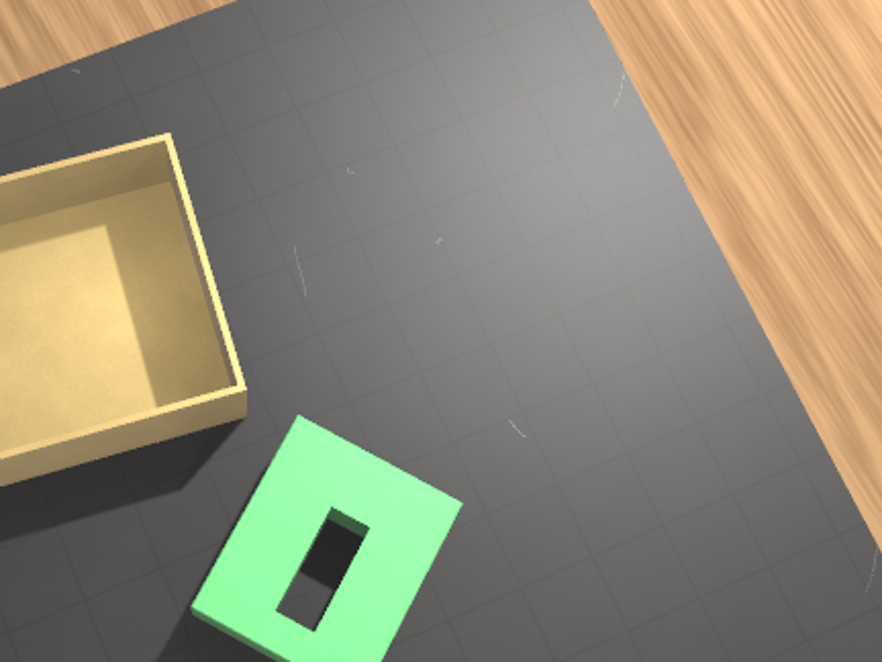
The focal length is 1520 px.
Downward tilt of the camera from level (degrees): 72
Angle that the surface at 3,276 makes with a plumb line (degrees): 90
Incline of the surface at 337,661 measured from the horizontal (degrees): 0
